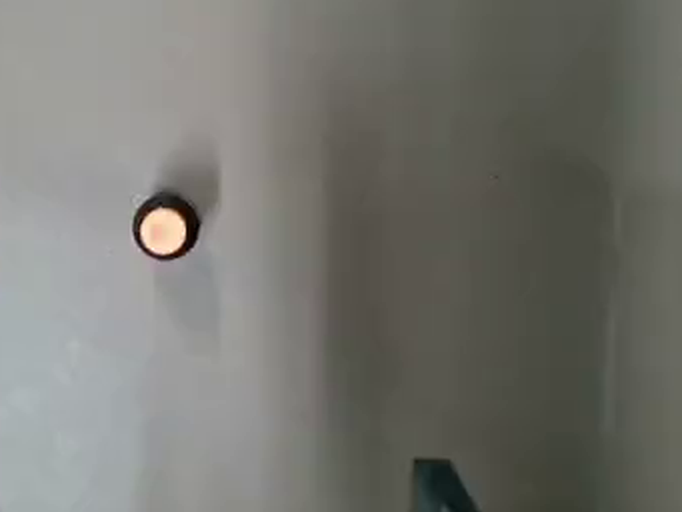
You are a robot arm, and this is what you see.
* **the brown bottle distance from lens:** 0.496m
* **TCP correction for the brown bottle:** 0.039m left, then 0.001m up
